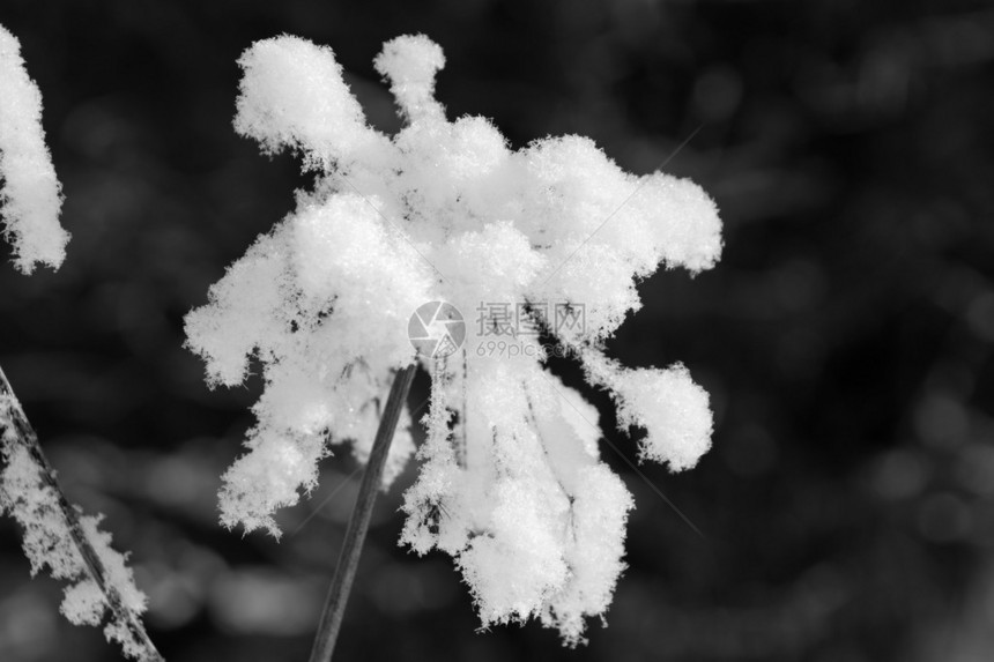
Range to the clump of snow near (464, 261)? 13.9 cm
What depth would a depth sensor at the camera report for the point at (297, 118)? 14.8 cm
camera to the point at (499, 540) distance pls 13.9 cm
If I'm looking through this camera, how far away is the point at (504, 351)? 14.7 cm
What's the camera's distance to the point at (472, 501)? 14.6 cm
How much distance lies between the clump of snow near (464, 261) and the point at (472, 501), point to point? 2.8 cm
